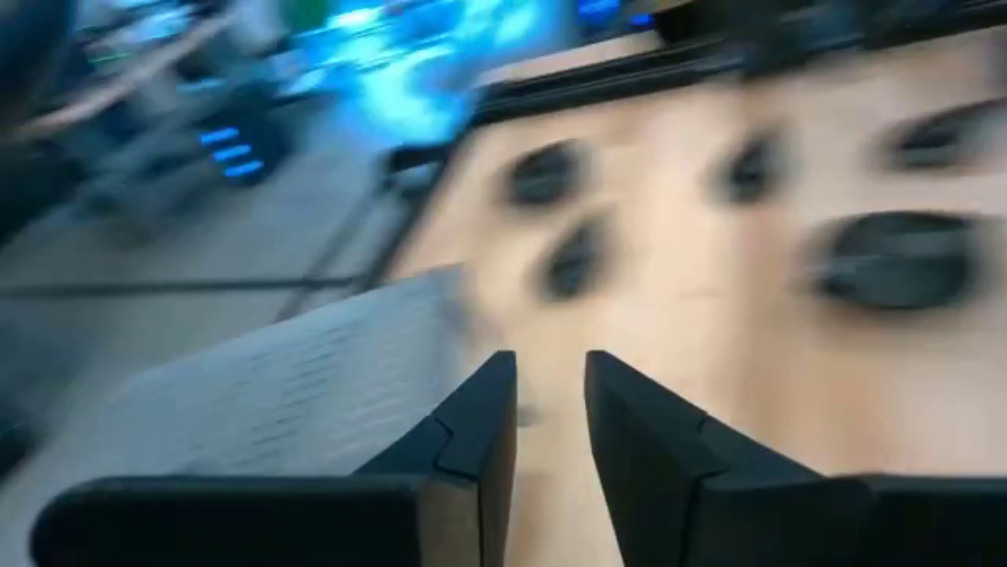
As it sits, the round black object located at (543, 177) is 0.9 inches tall.
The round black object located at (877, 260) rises 1.3 inches from the tabletop.
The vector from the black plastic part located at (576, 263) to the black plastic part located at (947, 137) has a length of 11.6 inches.
